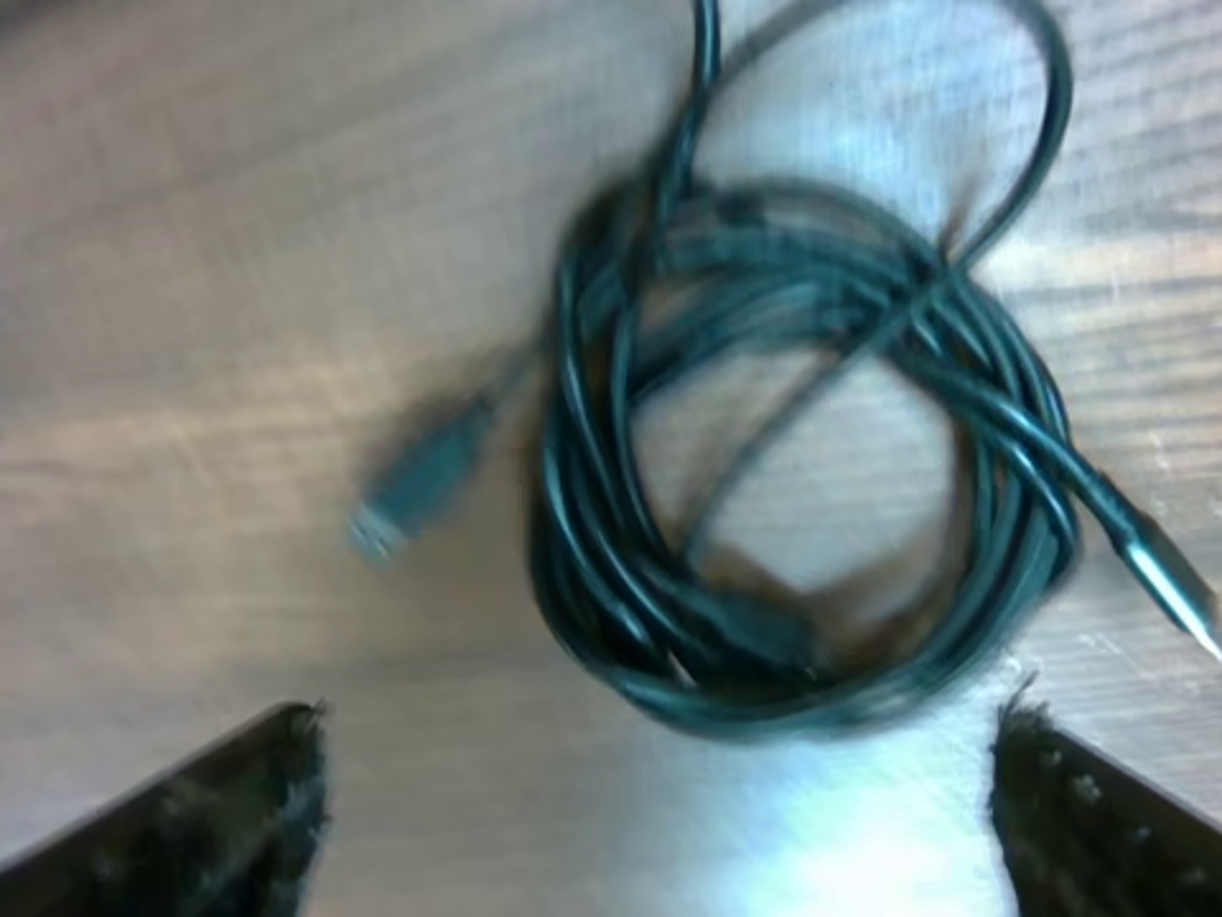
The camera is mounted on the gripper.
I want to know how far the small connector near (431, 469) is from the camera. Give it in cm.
Estimated at 18.9 centimetres.

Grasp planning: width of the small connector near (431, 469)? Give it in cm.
I'd put it at 1.6 centimetres.

